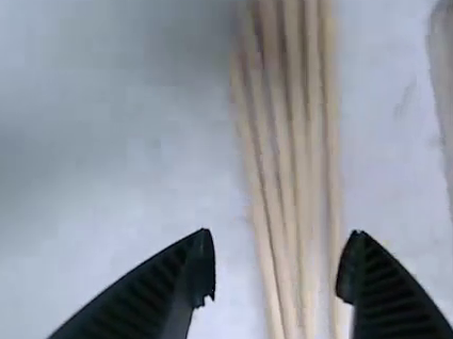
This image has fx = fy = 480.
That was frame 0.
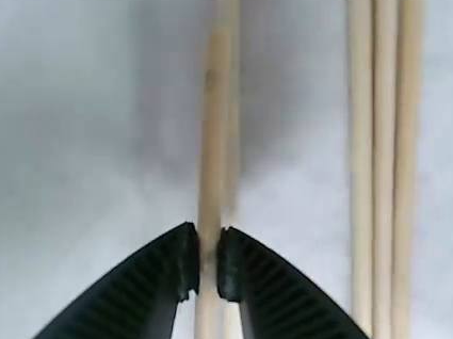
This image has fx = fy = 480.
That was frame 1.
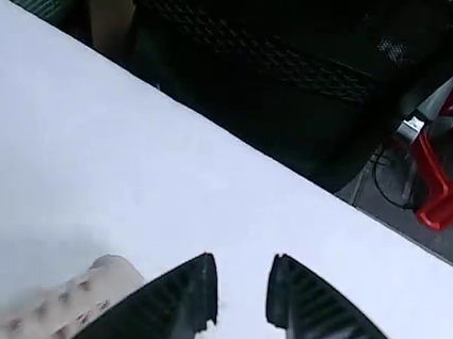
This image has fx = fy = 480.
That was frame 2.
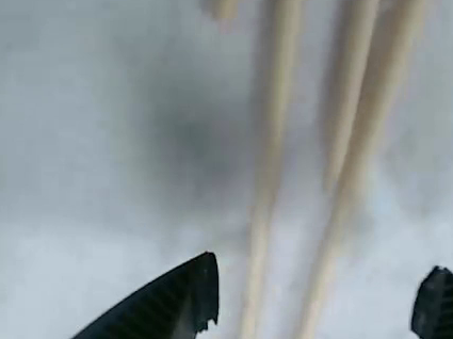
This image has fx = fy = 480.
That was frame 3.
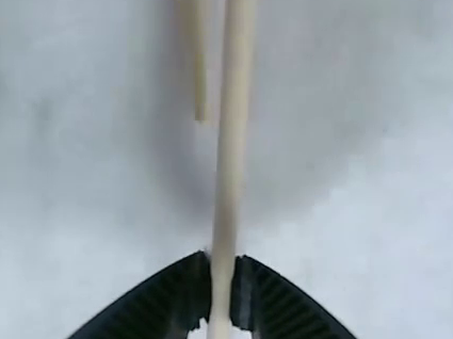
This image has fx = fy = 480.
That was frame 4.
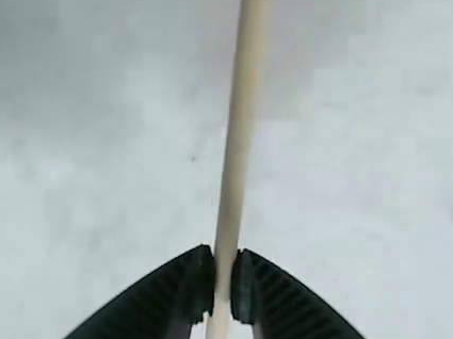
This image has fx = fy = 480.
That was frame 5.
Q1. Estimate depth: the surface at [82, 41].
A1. The surface at [82, 41] appears at a camera distance of 15.3cm.

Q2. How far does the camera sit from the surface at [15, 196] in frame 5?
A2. The depth of the surface at [15, 196] in frame 5 is 16.8cm.

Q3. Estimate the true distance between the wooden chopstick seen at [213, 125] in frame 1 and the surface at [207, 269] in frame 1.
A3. The segment joining the wooden chopstick seen at [213, 125] in frame 1 and the surface at [207, 269] in frame 1 has a length of 4.5cm.

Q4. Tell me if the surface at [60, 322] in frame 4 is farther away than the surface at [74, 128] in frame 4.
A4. Yes

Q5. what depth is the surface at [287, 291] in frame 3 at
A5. The camera is separated from the surface at [287, 291] in frame 3 by 16.6cm.

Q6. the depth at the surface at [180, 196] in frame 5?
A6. From where the picture was taken, the surface at [180, 196] in frame 5 is about 17.3cm away.

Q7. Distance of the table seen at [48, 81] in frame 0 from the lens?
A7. Along the camera's viewing axis, the table seen at [48, 81] in frame 0 is 18.6cm out.

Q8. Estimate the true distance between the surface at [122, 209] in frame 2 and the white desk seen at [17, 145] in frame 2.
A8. The distance of the surface at [122, 209] in frame 2 from the white desk seen at [17, 145] in frame 2 is about 9.4cm.

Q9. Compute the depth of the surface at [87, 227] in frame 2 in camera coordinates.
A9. Along the camera's viewing axis, the surface at [87, 227] in frame 2 is 35.4cm out.

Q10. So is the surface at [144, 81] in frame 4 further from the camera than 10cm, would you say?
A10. Yes

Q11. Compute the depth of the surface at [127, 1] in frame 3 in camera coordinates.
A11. The camera is separated from the surface at [127, 1] in frame 3 by 13.1cm.

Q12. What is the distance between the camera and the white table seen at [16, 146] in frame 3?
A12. The camera depth at the white table seen at [16, 146] in frame 3 is 14.4cm.

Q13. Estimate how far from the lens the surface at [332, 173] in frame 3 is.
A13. The distance from the camera to the surface at [332, 173] in frame 3 comes out to 15.0cm.

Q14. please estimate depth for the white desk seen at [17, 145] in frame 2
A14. The white desk seen at [17, 145] in frame 2 appears at a camera distance of 37.6cm.

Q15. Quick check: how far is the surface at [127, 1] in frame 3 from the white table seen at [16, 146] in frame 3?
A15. The Euclidean distance from the surface at [127, 1] in frame 3 to the white table seen at [16, 146] in frame 3 measures 5.3cm.

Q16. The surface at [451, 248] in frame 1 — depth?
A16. In camera coordinates, the surface at [451, 248] in frame 1 has a depth of 16.9cm.

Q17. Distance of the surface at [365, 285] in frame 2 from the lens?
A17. The estimated depth of the surface at [365, 285] in frame 2 from the camera is 39.4cm.

